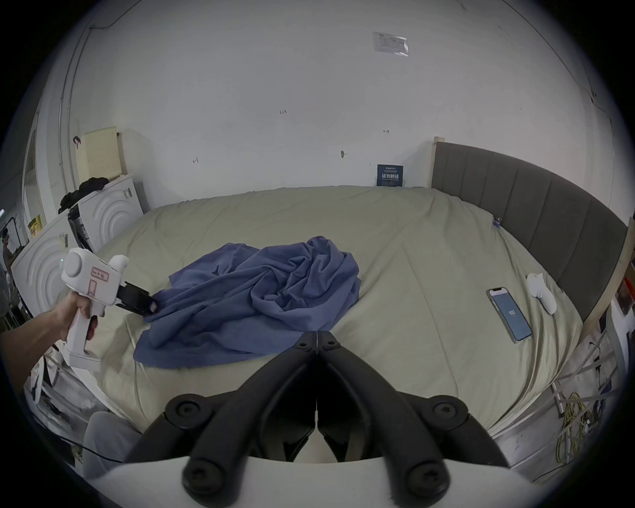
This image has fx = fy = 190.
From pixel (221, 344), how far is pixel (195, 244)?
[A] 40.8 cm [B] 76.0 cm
A
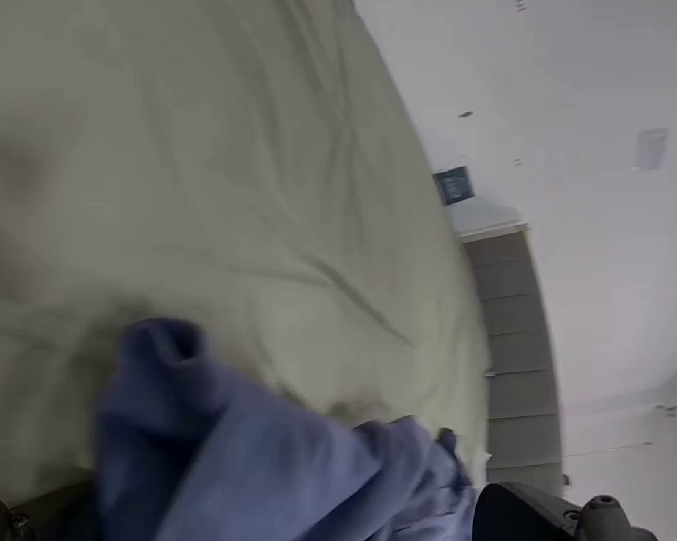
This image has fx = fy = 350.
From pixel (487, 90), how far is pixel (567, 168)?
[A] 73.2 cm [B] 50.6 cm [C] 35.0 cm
B
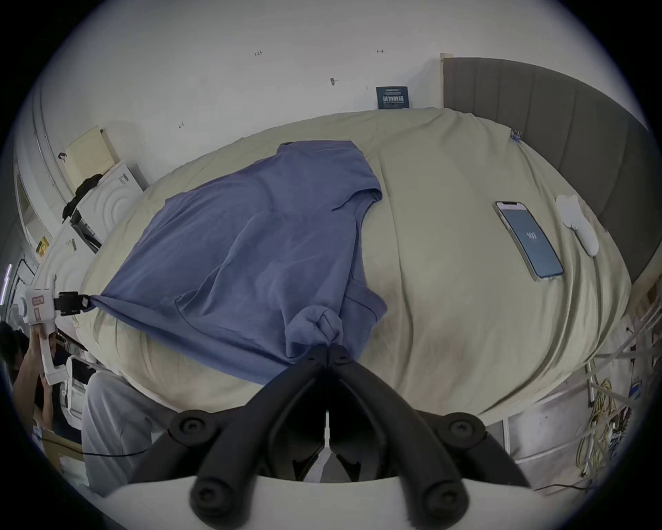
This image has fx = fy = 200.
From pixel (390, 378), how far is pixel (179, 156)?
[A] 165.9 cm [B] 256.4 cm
A
